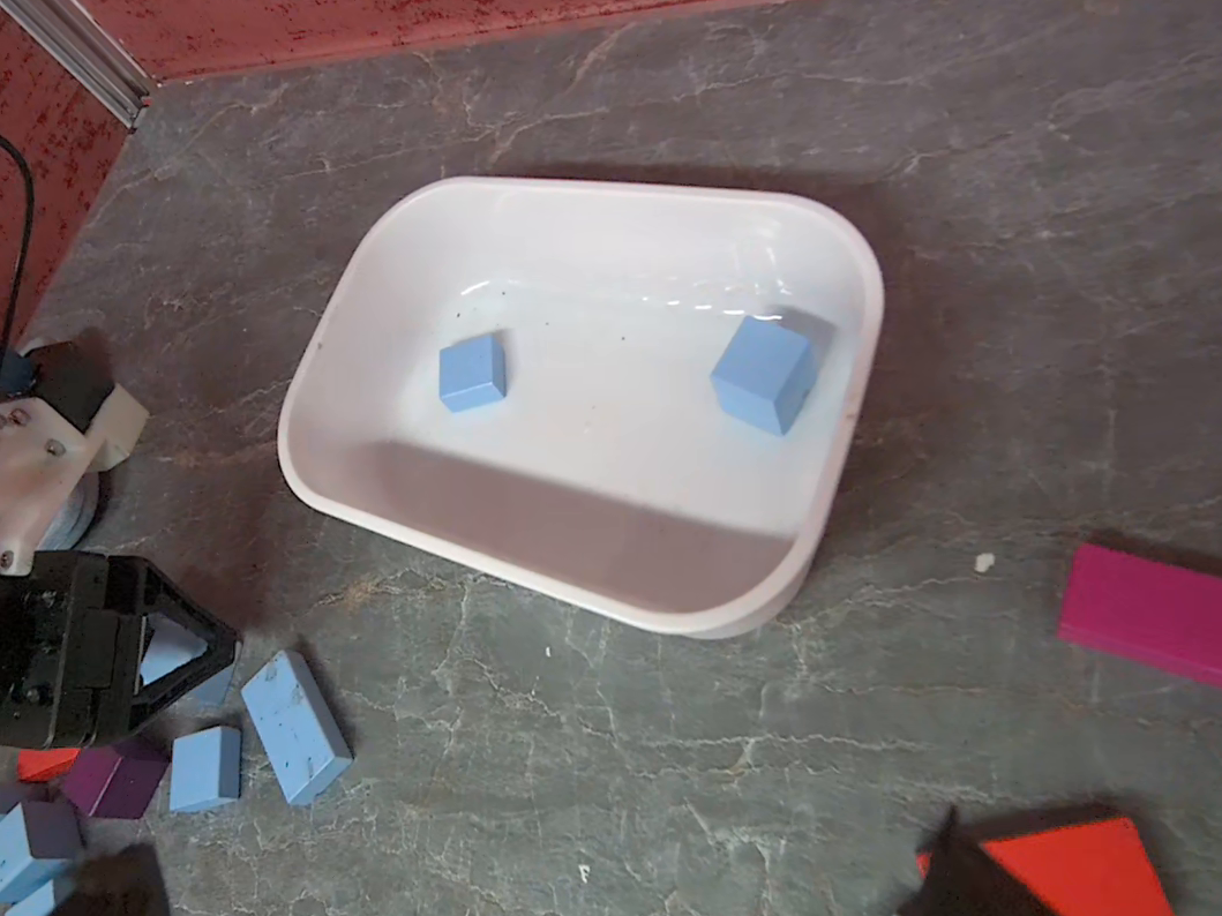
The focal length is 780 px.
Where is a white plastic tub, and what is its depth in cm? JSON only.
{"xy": [597, 486], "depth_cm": 35.2}
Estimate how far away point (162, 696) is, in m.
0.325
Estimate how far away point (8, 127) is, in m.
0.653
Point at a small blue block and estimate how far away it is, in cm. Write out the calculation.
Pixel: (766, 370)
Edge pixels: (726, 351), (805, 397)
Apparent span = sqrt((805 - 726)^2 + (397 - 351)^2) = 91 px
Actual span ≈ 3.6 cm
Distance = focal length * actual span / apparent span = 780 * 3.6 / 91 = 30.9 cm
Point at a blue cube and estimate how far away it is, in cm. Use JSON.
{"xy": [473, 366], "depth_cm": 38.8}
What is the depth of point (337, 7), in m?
0.567
